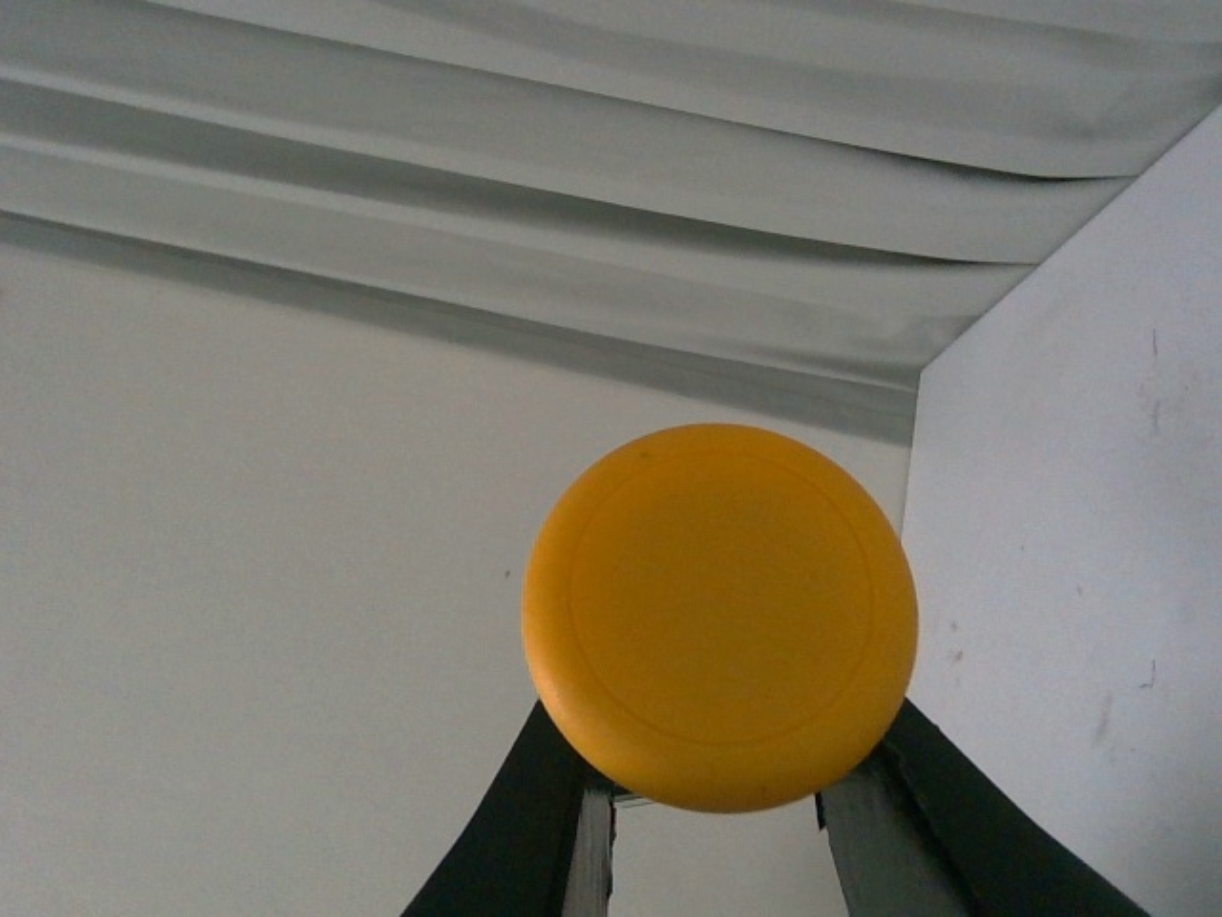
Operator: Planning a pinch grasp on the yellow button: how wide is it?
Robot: Roughly 0.037 metres.
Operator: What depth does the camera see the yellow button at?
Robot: Somewhere near 0.070 metres.
